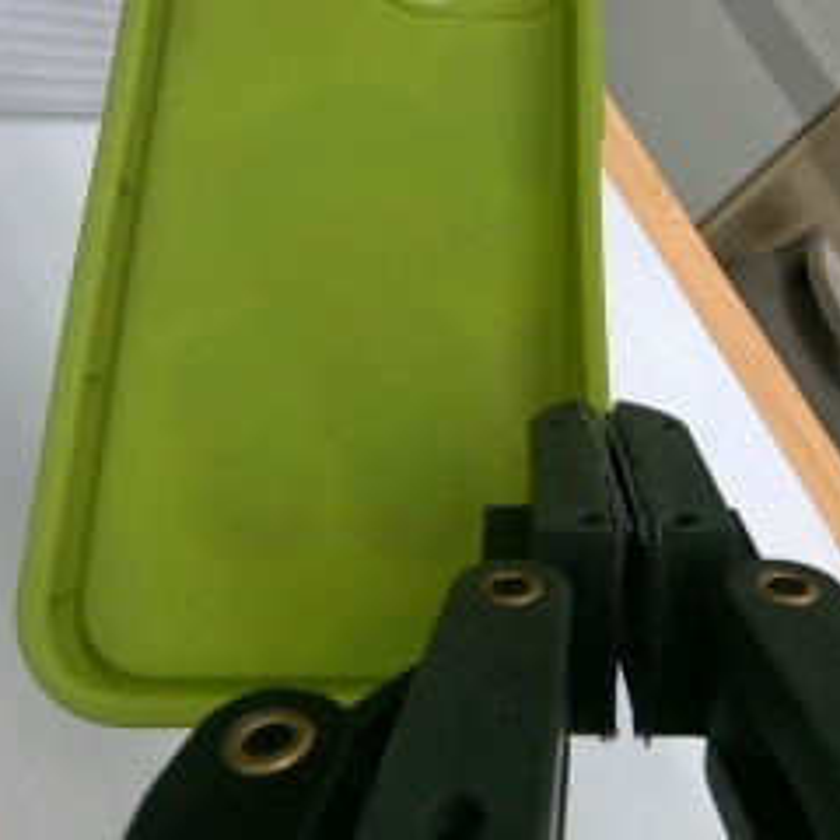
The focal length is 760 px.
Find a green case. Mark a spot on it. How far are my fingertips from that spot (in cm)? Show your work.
Where the fingertips would meet: pixel (593, 477), depth ~ 11.2 cm
Green case: pixel (337, 302), depth ~ 10.7 cm
Ahead = object depth - fingertip depth = 10.7 - 11.2 = -0.5 cm
Right of the fingertips ~ -3.6 cm
Down from the fingertips ~ -2.5 cm
Straight-line distance = sqrt(ahead**2 + right**2 + down**2) = sqrt((-0.5)**2 + (-3.6)**2 + (-2.5)**2) = 4.4 cm
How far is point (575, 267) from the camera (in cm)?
10.4
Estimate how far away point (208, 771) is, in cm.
5.2
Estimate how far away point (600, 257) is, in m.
0.103
